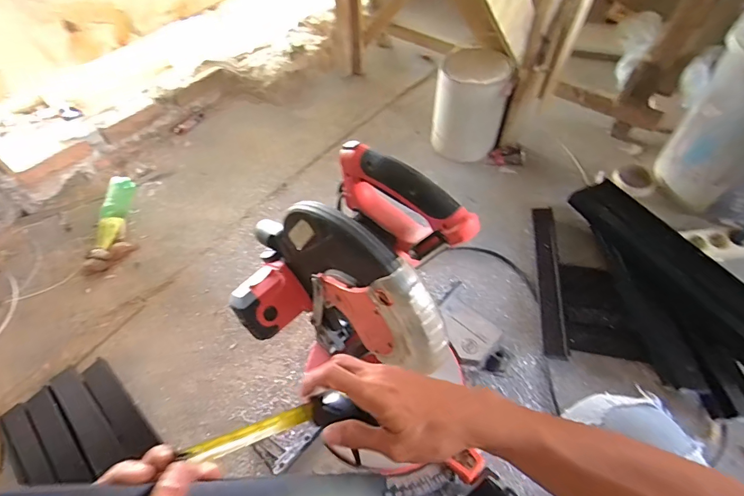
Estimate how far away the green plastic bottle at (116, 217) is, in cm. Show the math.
Edge pixels: (124, 176), (104, 249)
True span: about 19.0 cm
Apparent span = sqrt((124 - 104)^2 + (249 - 176)^2) = 76 px
Focal length: about 410 px
Distance = focal length * true span / apparent span = 410 * 19.0 / 76 = 102.5 cm
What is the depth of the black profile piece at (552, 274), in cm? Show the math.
Edge pixels: (541, 207), (557, 358)
True span: about 32.7 cm
Apparent span = sqrt((557 - 541)^2 + (358 - 207)^2) = 152 px
Distance = focal length * true span / apparent span = 410 * 32.7 / 152 = 88.2 cm
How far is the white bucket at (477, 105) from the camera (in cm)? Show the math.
Edge pixels: (478, 47), (464, 163)
True span: about 30.3 cm
Apparent span = sqrt((478 - 464)^2 + (163 - 47)^2) = 117 px
Distance = focal length * true span / apparent span = 410 * 30.3 / 117 = 106.2 cm
